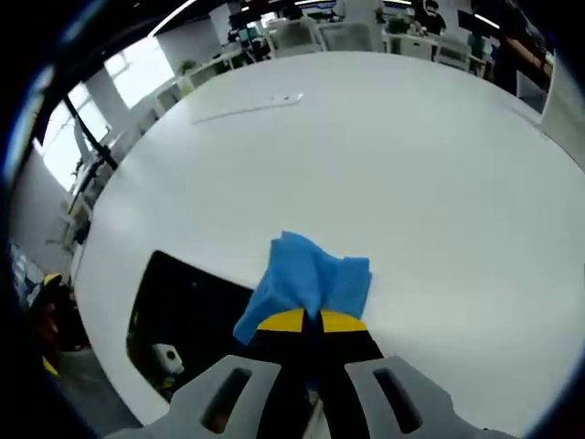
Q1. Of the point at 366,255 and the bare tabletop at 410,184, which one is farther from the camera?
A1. The bare tabletop at 410,184

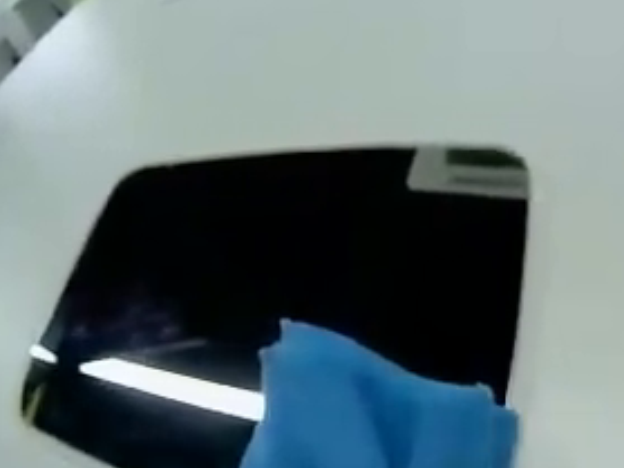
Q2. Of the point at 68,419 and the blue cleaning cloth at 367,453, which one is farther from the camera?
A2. The point at 68,419

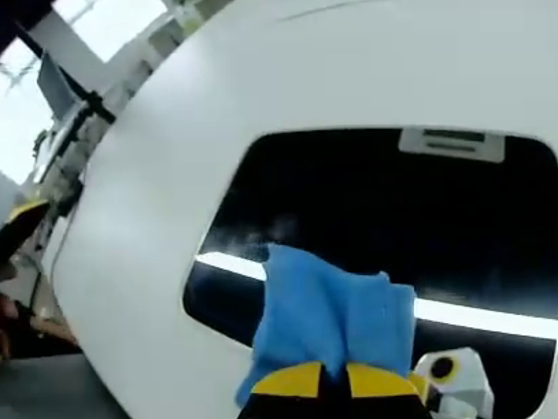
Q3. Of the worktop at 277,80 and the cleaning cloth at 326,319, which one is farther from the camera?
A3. The worktop

